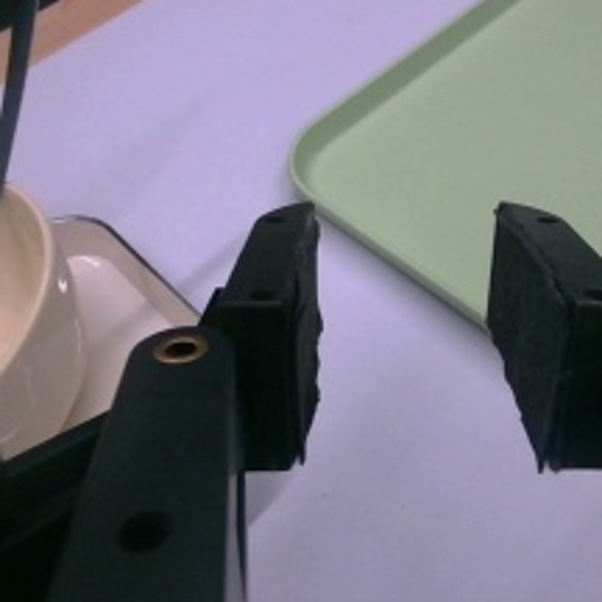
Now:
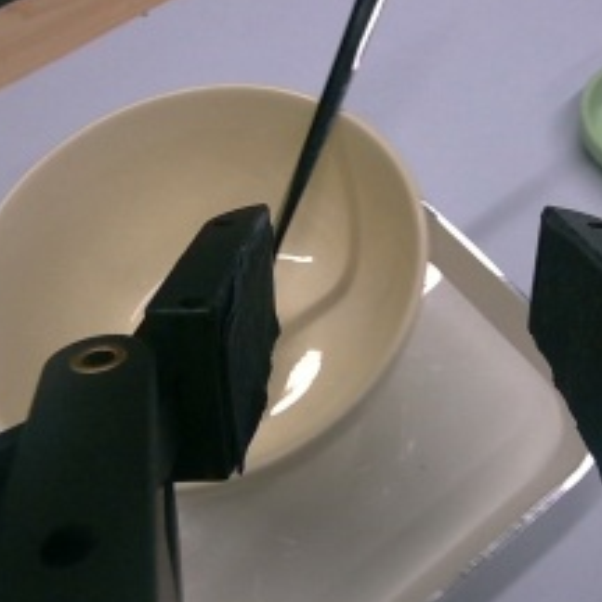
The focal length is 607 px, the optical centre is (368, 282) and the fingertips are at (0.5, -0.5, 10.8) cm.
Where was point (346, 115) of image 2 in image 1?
[10, 188]
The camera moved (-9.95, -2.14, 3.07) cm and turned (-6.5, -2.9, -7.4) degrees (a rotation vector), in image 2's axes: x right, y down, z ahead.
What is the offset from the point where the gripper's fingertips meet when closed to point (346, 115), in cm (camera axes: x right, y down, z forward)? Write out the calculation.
Match in image 1: (10, 188)
Lens distortion: small
Corrected for the turn = (10, 188) rotated by (6.5, 2.9, 7.4) degrees = (60, 76)
Parallax in x = 60 - 346 = -286 px
Pixels from centre = 60 - 368 = -308 px
Depth = (focal length * move right - pixels from centre * move ahead) / parallax = (607 * (-9.95) - (-308) * 3.07) / (-286) = (-6039.65 - (-945.56)) / (-286) = -5094.09 / (-286) = 17.8 cm
Right of the camera = (x - centre x) * depth / focal length = (346 - 368) * 17.8 / 607 = -0.6 cm
Down from the camera = (y - centre y) * depth / focal length = (115 - 282) * 17.8 / 607 = -4.9 cm
Offset = (right, down, depth) - fingertips = (-0.6, -4.9, 17.8) - (0.5, -0.5, 10.8) = (-1.1, -4.4, 7.0) cm
Between the fingers? no
